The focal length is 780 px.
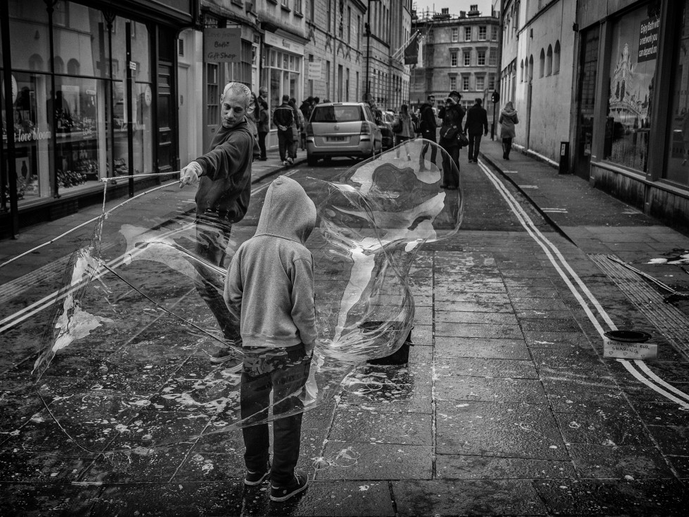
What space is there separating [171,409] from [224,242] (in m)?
1.13

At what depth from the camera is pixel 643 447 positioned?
4333mm

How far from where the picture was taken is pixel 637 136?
1474cm

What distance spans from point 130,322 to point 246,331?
22.1 inches

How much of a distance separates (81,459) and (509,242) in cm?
794

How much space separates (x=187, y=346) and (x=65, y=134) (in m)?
9.92

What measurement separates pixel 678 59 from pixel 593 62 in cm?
666

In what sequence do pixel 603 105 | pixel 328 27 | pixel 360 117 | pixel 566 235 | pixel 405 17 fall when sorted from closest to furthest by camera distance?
1. pixel 566 235
2. pixel 603 105
3. pixel 360 117
4. pixel 328 27
5. pixel 405 17

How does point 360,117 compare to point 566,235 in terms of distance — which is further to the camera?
point 360,117

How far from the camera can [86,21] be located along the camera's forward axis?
13990 mm

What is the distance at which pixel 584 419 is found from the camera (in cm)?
470

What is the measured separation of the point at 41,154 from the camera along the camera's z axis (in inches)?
491

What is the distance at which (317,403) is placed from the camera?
358cm

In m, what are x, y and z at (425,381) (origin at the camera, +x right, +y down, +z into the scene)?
(0.55, 0.84, 5.36)

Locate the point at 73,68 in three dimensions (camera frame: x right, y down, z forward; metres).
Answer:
(-4.71, -3.31, 13.55)

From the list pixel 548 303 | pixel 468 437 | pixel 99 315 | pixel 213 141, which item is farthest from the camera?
pixel 548 303

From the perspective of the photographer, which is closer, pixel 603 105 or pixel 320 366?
pixel 320 366

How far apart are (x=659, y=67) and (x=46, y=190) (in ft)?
33.6

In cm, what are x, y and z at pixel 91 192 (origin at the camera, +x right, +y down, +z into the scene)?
(-452, -119, 1394)

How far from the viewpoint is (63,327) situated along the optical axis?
12.0 feet

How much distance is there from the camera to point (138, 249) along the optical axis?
11.9 ft

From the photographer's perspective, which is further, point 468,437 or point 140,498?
point 468,437

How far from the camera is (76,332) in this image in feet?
11.8
